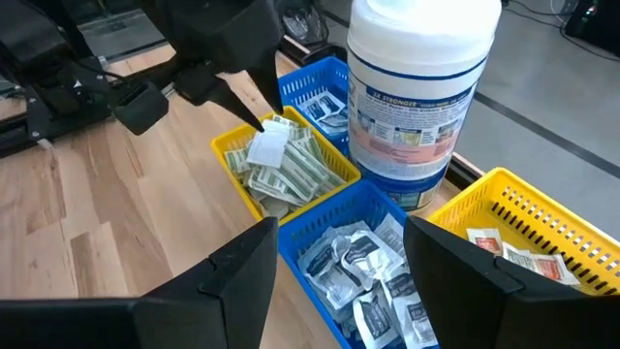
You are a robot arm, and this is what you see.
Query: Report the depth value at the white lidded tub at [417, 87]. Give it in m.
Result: That's 0.220 m.
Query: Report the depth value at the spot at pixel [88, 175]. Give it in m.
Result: That's 0.429 m.
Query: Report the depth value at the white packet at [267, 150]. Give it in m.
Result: That's 0.337 m.
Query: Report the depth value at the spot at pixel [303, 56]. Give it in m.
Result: That's 0.556 m.
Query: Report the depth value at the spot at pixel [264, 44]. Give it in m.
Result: That's 0.192 m.
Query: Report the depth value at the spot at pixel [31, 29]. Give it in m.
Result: That's 0.384 m.
